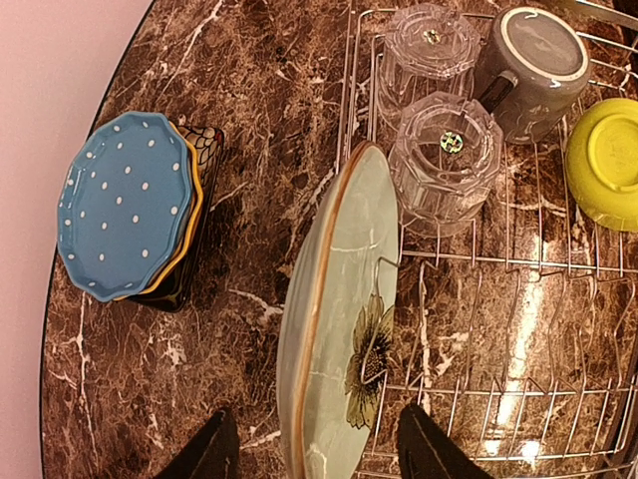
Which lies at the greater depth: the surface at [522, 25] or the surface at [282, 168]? the surface at [282, 168]
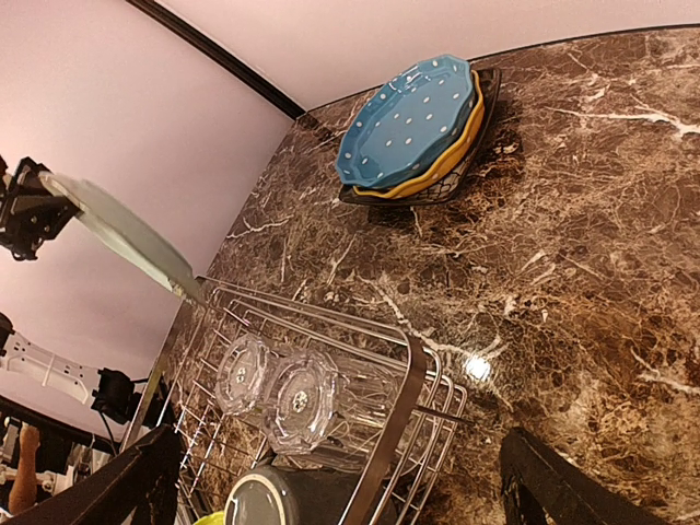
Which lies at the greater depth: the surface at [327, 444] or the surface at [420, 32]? the surface at [420, 32]
